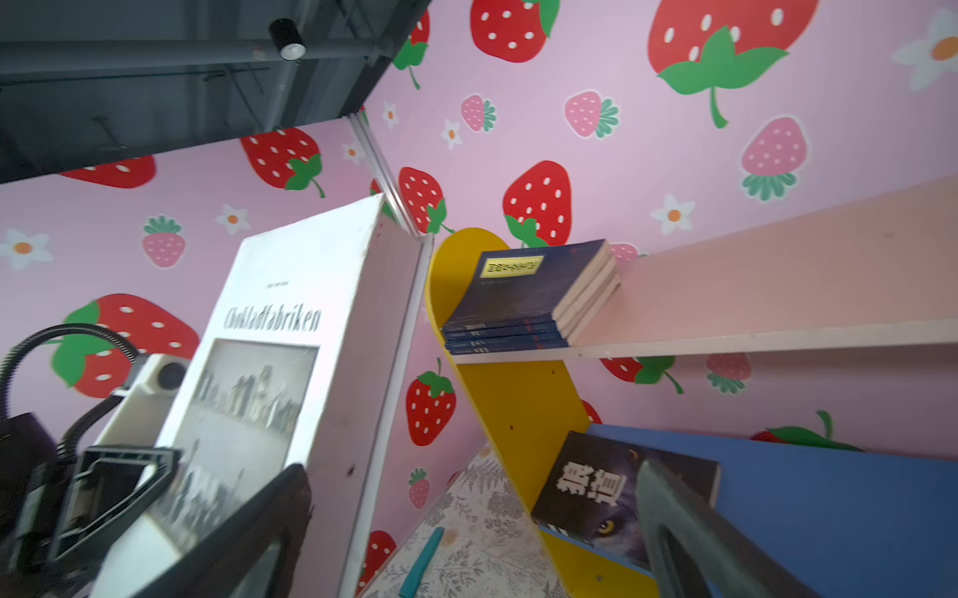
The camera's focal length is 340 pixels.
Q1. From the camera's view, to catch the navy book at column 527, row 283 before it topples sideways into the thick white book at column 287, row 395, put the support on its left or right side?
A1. left

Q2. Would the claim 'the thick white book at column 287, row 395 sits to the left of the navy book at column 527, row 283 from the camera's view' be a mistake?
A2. no

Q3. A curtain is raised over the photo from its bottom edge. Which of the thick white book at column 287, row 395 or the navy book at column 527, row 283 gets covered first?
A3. the thick white book

